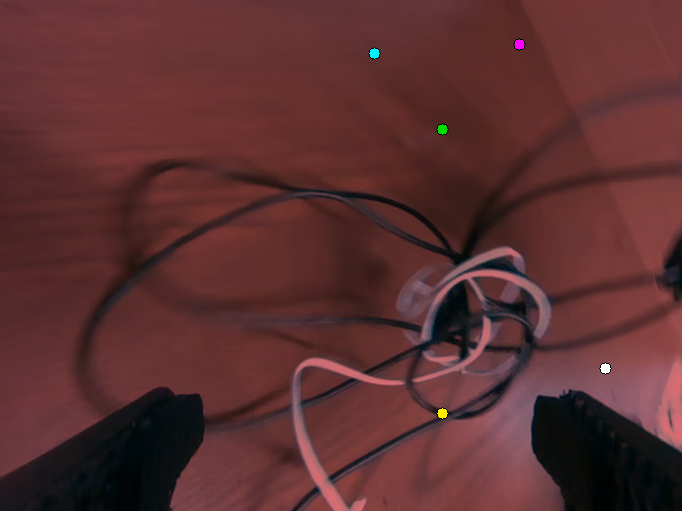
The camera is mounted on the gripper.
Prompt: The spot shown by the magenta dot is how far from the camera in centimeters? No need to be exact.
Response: 79

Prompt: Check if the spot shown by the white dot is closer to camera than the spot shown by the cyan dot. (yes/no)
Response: no

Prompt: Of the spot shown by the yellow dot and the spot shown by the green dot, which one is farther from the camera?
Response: spot shown by the green dot

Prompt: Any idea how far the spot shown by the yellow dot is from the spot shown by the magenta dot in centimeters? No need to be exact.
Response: 68

